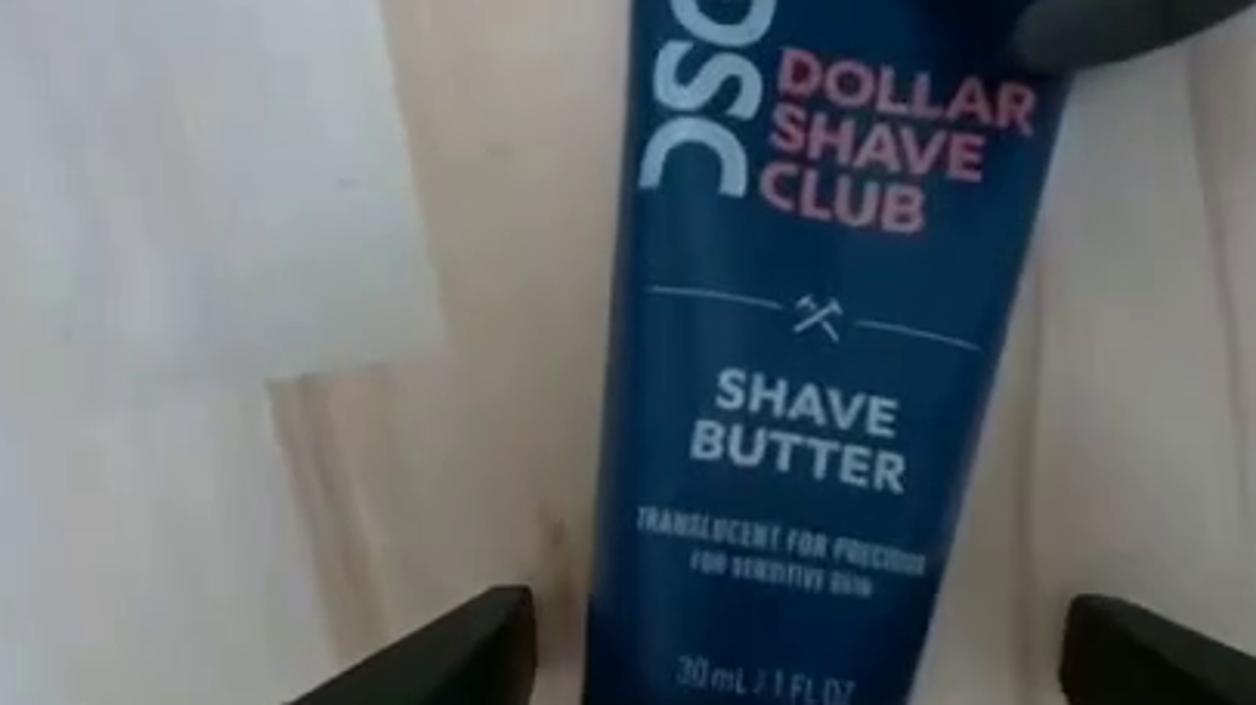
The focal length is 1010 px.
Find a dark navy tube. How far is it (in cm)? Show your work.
Pixel: (836, 131)
Edge pixels: (609, 433), (969, 460)
Apparent span = sqrt((969 - 609)**2 + (460 - 433)**2) = 361 px
Real span ~ 3.0 cm
Distance from the camera = focal length * real span / apparent span = 1010 * 3.0 / 361 = 8.4 cm
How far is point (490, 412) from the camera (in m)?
0.098
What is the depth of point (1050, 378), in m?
0.095
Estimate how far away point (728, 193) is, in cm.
7.7
